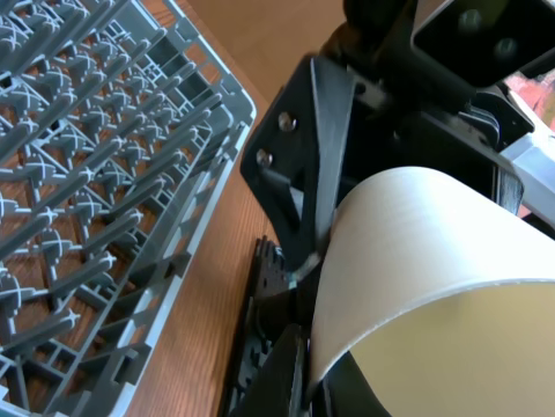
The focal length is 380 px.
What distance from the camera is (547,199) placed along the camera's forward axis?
0.304 m

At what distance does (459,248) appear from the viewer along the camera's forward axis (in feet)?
0.239

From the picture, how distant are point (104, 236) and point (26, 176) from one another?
86mm

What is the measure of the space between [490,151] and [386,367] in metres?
0.120

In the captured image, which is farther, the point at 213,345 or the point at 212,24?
the point at 212,24

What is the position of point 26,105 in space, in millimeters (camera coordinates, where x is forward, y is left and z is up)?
(383, 241, 99)

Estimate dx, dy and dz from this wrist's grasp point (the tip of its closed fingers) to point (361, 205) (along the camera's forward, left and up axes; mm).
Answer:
(20, -18, 35)

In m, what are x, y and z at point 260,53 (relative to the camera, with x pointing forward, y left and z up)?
(0.849, 0.036, 0.346)

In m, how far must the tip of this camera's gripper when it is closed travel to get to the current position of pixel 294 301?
0.386

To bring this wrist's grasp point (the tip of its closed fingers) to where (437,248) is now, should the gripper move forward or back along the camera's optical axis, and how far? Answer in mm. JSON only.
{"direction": "back", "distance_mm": 20}

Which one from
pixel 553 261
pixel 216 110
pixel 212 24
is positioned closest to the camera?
pixel 553 261

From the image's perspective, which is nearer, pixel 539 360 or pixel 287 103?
pixel 539 360

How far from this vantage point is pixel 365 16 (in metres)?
0.193

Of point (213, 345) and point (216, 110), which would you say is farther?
point (216, 110)

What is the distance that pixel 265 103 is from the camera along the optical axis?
89.9 centimetres

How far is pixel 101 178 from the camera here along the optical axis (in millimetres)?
422

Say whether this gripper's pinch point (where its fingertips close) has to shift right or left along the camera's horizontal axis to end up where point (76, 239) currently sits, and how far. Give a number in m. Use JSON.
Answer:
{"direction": "left", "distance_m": 0.201}

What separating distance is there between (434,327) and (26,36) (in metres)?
0.492

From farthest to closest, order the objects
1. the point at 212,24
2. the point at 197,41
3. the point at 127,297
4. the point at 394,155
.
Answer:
the point at 212,24
the point at 197,41
the point at 127,297
the point at 394,155

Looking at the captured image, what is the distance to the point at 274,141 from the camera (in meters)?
0.155

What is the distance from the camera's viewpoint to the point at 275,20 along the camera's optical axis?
81.1 centimetres

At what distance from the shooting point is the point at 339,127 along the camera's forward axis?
0.136 meters

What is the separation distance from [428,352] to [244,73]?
848mm

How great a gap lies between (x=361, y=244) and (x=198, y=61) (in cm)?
57.1

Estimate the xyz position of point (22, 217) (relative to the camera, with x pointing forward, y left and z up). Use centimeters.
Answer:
(34.7, 22.1, -0.8)

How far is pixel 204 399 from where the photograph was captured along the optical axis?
1.410 feet

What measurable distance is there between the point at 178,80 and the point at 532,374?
1.865 feet
